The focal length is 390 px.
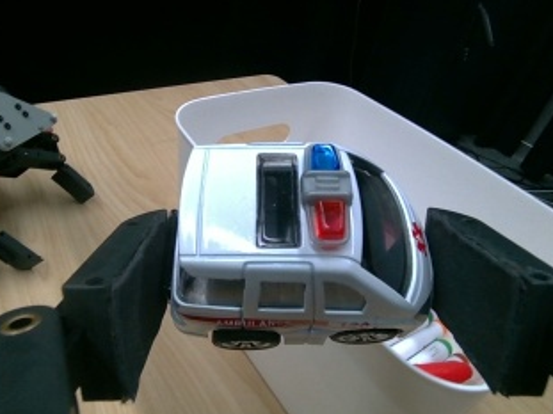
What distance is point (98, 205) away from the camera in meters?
0.396

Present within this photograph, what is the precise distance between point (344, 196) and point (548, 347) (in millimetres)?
45

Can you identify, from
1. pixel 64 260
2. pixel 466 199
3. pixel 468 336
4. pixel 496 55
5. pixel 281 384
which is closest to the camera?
pixel 468 336

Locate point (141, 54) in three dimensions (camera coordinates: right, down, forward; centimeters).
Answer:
(-39.2, -44.4, 110.4)

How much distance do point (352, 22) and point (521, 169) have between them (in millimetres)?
1223

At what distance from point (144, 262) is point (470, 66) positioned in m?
1.892

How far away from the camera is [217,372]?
0.285 m

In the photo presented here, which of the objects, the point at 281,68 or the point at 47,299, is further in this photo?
the point at 281,68

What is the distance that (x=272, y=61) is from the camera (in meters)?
1.449

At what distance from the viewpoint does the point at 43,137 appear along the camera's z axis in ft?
1.178

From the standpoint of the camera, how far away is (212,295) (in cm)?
8.3

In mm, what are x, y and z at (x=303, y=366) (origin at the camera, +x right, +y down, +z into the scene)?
(15, 94, 228)

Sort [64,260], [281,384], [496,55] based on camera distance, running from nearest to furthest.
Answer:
[281,384], [64,260], [496,55]

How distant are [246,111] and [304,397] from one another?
0.220m

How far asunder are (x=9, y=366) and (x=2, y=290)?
12.43 inches

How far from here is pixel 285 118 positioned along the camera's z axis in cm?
35.6

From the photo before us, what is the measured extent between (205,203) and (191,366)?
0.774 feet

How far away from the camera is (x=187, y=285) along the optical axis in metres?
0.084

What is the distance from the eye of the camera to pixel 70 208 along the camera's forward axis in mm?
386

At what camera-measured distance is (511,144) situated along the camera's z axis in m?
2.101

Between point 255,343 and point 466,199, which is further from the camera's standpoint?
point 466,199

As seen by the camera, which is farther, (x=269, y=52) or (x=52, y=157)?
(x=269, y=52)

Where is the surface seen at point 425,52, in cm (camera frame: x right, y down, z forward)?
(58.0, -60.3, 151.8)
